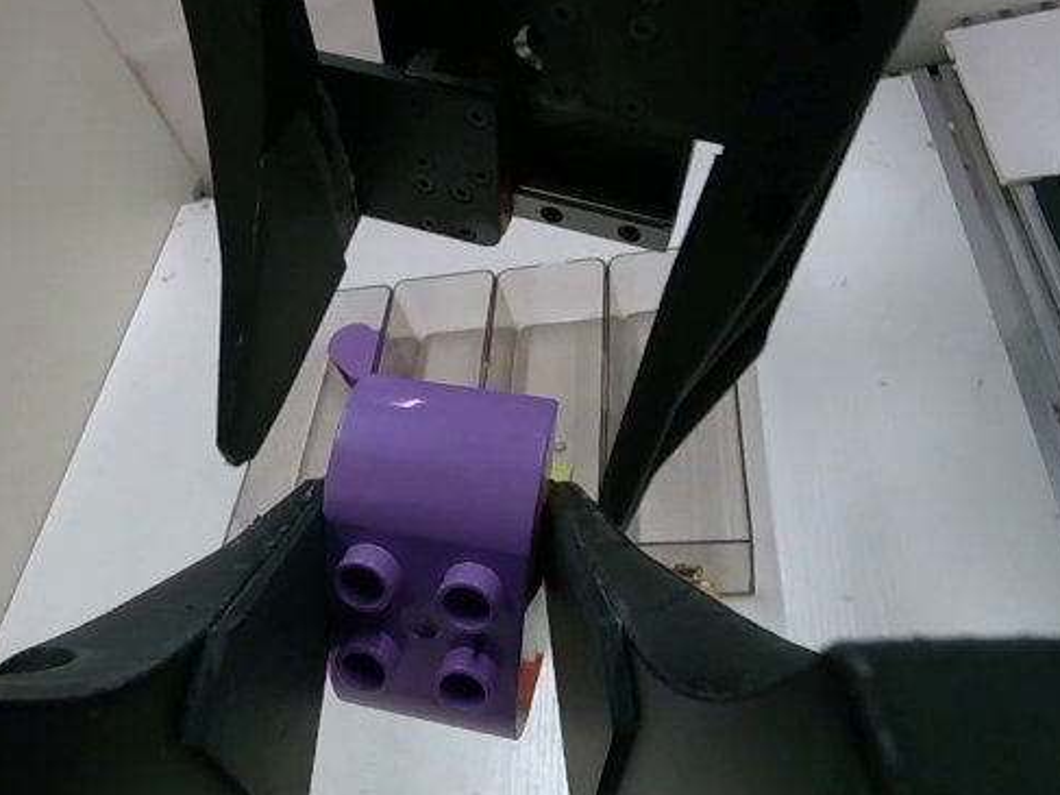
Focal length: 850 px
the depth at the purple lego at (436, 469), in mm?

123 mm

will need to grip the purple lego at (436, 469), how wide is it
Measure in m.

0.031 m

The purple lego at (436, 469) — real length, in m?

0.053 m

